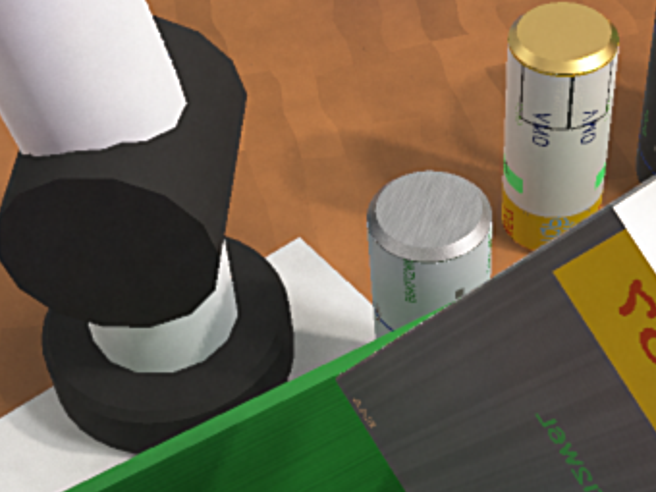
* **the can at (556,118) z-depth:** 65 centimeters.
* **camera depth of point (226,381):** 64 centimeters.
* **farther of point (238,429) and point (491,381):** Point (238,429).
* **depth at point (274,450):** 54 centimeters.
* **distance between the can at (556,118) and point (491,381):** 32 centimeters.
* **Distance (point (238,429), point (155,357)):** 13 centimeters.
* **point-to-point distance point (31,435)–point (226,381):** 11 centimeters.
